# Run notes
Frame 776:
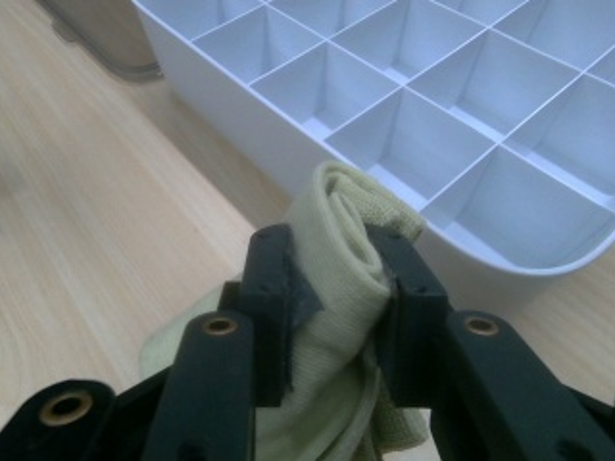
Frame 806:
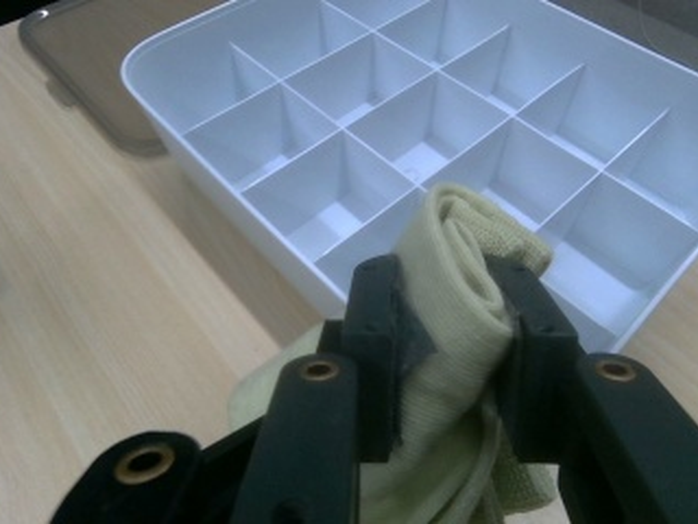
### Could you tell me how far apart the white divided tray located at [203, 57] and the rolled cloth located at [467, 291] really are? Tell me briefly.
Estimated: 29.4cm.

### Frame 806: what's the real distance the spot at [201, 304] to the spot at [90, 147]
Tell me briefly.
Straight line: 16.9cm.

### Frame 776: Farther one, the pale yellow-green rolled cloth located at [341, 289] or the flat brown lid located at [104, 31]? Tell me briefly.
I'd go with the flat brown lid.

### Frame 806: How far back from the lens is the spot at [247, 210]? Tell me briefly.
Approximately 22.6cm.

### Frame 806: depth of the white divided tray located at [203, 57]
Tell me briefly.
31.5cm from the camera.

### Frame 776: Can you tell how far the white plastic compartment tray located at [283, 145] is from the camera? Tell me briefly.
Somewhere near 20.9cm.

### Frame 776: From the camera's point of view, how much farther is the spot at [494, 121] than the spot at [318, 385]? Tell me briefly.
by 20.4cm

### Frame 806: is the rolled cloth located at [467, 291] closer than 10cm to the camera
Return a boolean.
true

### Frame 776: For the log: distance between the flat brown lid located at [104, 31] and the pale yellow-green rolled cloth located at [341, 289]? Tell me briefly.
About 38.7cm, straight-line.

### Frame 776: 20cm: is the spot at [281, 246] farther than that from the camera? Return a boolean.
false

